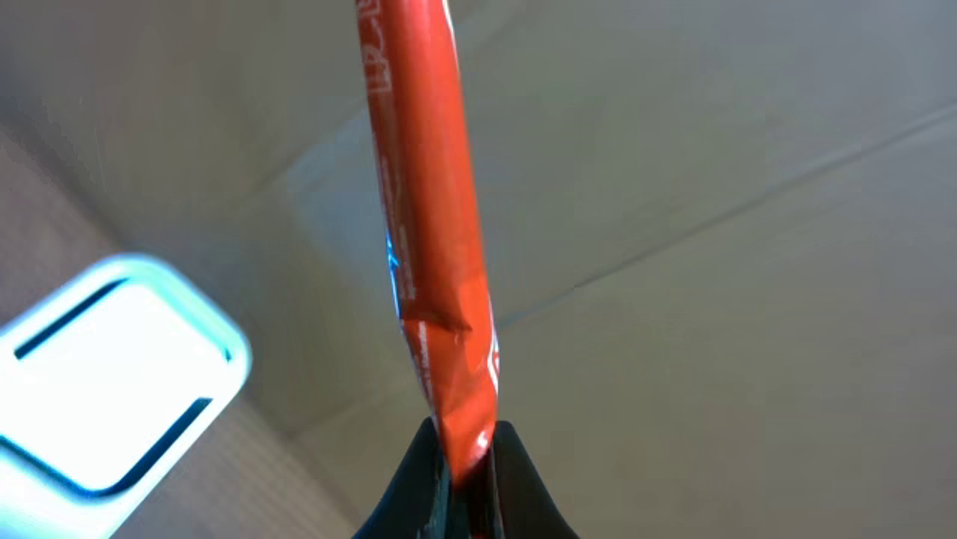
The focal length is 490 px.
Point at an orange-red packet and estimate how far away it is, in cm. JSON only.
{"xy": [413, 87], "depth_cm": 6.4}
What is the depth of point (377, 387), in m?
0.32
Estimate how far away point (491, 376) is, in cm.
7.8
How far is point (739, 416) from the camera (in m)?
0.26
